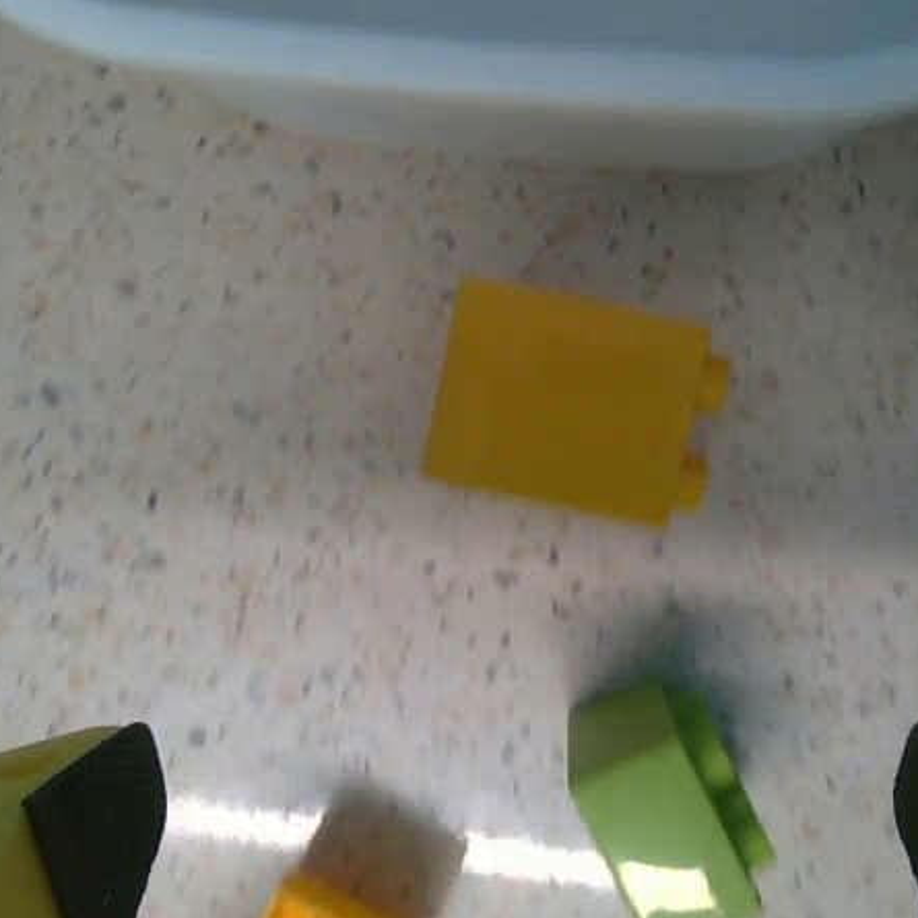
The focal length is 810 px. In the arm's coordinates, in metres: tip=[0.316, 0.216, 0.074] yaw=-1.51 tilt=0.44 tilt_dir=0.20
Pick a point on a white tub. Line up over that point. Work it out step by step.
White tub: at (473, 48)
Spot straight below the gripper: (548, 640)
Gap right in the image ≈ -0.005 m
Gap up in the image ≈ 0.079 m
Image right, in the arm's axes = (cos(yaw), sin(yaw)) = (cos(-1.51), sin(-1.51)) = (0.061, -0.998)
Image up, in the arm's axes = (-sin(yaw), cos(yaw)) = (0.998, 0.061)
Move = gap right × image right + gap up × image up = -0.005 × (0.061, -0.998) + 0.079 × (0.998, 0.061) = (0.079, 0.010) m
Goal = tip + move = (0.316, 0.216) + (0.079, 0.010) = (0.395, 0.226) m
Length of the move = √(0.079² + 0.010²) = 0.080 m
Already lined up (within 0.02 m)? 0.080 ≥ 0.02, so no
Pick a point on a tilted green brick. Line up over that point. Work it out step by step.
Tilted green brick: at (669, 822)
Spot straight below the gripper: (548, 640)
Gap right in the image ≈ 0.020 m
Gap up in the image ≈ -0.021 m
Image right, in the arm's axes = (cos(yaw), sin(yaw)) = (cos(-1.51), sin(-1.51)) = (0.061, -0.998)
Image up, in the arm's axes = (-sin(yaw), cos(yaw)) = (0.998, 0.061)
Move = gap right × image right + gap up × image up = 0.020 × (0.061, -0.998) + (-0.021) × (0.998, 0.061) = (-0.020, -0.021) m
Goal = tip + move = (0.316, 0.216) + (-0.020, -0.021) = (0.296, 0.195) m
Length of the move = √((-0.020)² + (-0.021)²) = 0.029 m
Already lined up (within 0.02 m)? 0.029 ≥ 0.02, so no
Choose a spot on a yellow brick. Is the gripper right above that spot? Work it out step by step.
Yellow brick: at (566, 403)
Spot straight below the gripper: (548, 640)
Gap right in the image ≈ 0.005 m
Gap up in the image ≈ 0.044 m
Image right, in the arm's axes = (cos(yaw), sin(yaw)) = (cos(-1.51), sin(-1.51)) = (0.061, -0.998)
Image up, in the arm's axes = (-sin(yaw), cos(yaw)) = (0.998, 0.061)
Move = gap right × image right + gap up × image up = 0.005 × (0.061, -0.998) + 0.044 × (0.998, 0.061) = (0.044, -0.002) m
Goal = tip + move = (0.316, 0.216) + (0.044, -0.002) = (0.360, 0.214) m
Length of the move = √(0.044² + (-0.002)²) = 0.044 m
Lined up (within 0.02 m)? 0.044 ≥ 0.02, so no
